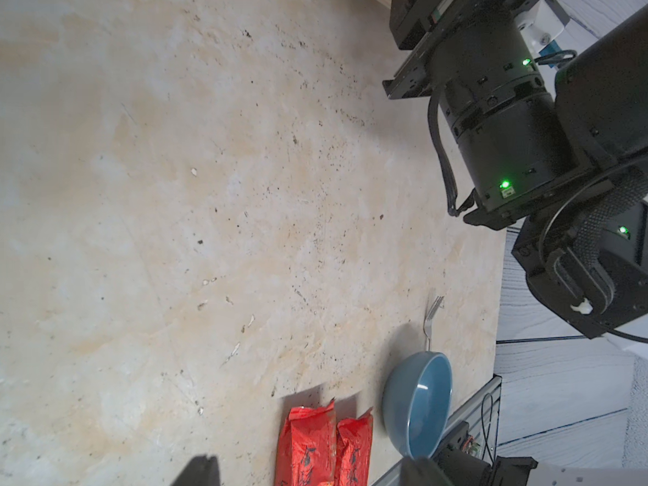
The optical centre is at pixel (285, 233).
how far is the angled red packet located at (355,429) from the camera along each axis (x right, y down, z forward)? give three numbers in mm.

(52, 149, 343)

